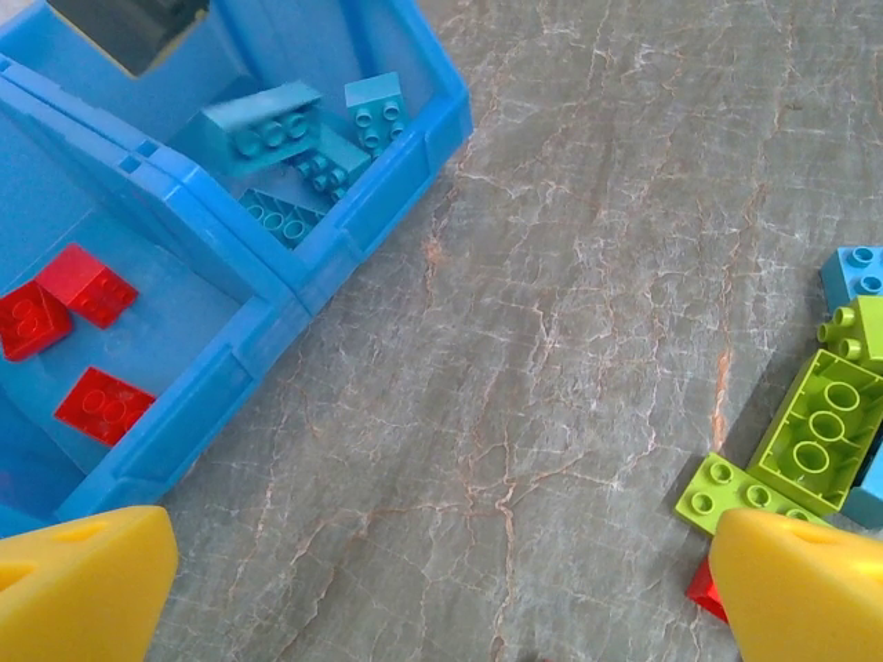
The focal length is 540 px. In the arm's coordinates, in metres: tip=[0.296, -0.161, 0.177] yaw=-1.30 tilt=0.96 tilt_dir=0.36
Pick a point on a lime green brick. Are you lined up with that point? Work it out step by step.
Lime green brick: pixel (719, 488)
Going straight down, the gripper lands at: (499, 590)
Error right in the image ≈ 0.097 m
Error up in the image ≈ 0.036 m
Image right, in the arm's axes = (cos(yaw), sin(yaw)) = (cos(-1.30), sin(-1.30)) = (0.267, -0.964)
Image up, in the arm's axes = (-sin(yaw), cos(yaw)) = (0.964, 0.267)
Move = error right × image right + error up × image up = 0.097 × (0.267, -0.964) + 0.036 × (0.964, 0.267) = (0.061, -0.084) m
Target = tip + move = (0.296, -0.161) + (0.061, -0.084) = (0.357, -0.245) m
Distance to move = √(0.061² + (-0.084)²) = 0.104 m
Lined up (within 0.02 m)? 0.104 ≥ 0.02, so no
